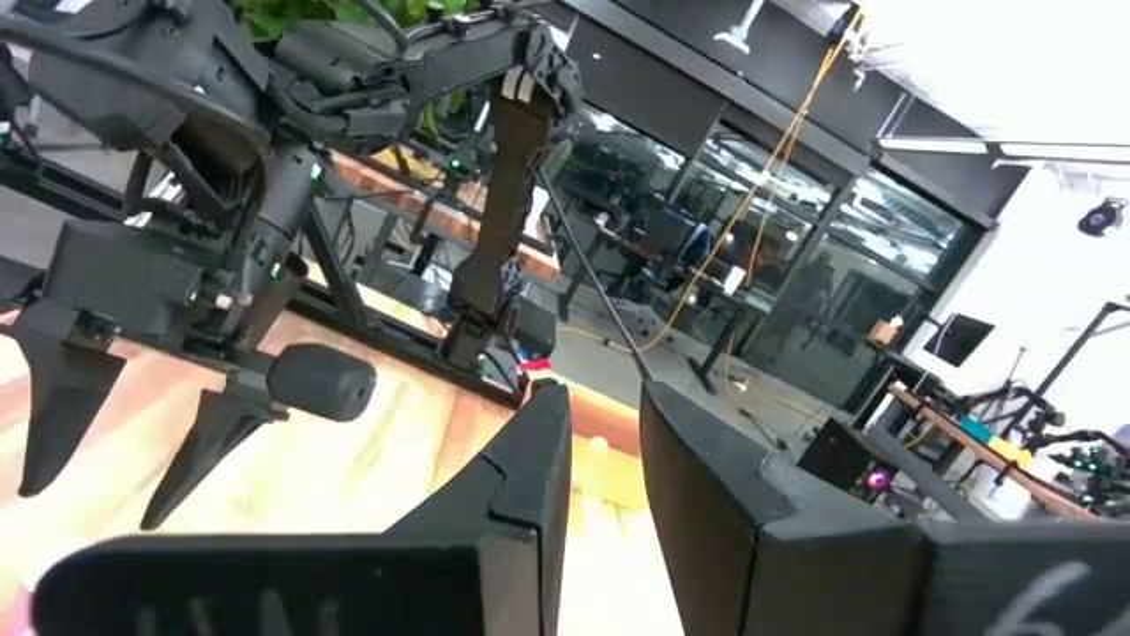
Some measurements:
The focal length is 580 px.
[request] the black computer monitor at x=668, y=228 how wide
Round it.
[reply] In reality, the black computer monitor at x=668, y=228 is 36 cm wide.
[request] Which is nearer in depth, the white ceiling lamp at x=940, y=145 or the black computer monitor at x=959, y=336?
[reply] Of the two, the white ceiling lamp at x=940, y=145 and the black computer monitor at x=959, y=336, the one nearest the camera is the black computer monitor.
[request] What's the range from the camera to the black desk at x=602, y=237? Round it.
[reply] The z-distance from the camera to the black desk at x=602, y=237 is 445 cm.
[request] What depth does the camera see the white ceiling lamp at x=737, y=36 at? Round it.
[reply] Relative to the camera, the white ceiling lamp at x=737, y=36 sits at a depth of 421 cm.
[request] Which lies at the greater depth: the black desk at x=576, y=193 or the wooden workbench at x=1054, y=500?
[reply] Depth comparison of the black desk at x=576, y=193 and the wooden workbench at x=1054, y=500: the farther is the black desk.
